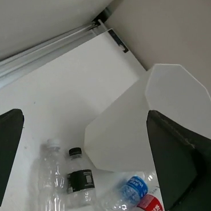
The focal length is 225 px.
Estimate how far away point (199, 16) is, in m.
0.682
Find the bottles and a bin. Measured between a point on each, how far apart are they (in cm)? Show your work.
Bottles: pixel (79, 179), depth ≈ 50.8 cm
Bin: pixel (159, 104), depth ≈ 53.9 cm
Difference across the image ≈ 25.3 cm
Depth difference = 53.9 - 50.8 = 3.1 cm
Straight-line distance = sqrt(difference across the image^2 + depth difference^2) = sqrt(25.3^2 + 3.1^2) = 25.5 cm
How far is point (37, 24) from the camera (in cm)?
58.3
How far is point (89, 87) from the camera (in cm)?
71.2
